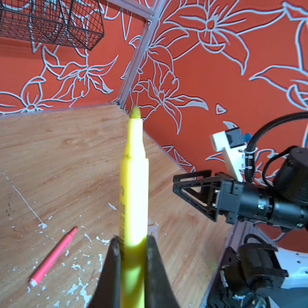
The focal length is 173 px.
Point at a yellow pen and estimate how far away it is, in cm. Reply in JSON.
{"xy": [134, 181], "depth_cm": 8.4}
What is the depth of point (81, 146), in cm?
59.7
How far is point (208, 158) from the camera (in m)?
0.739
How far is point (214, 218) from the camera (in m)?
0.278
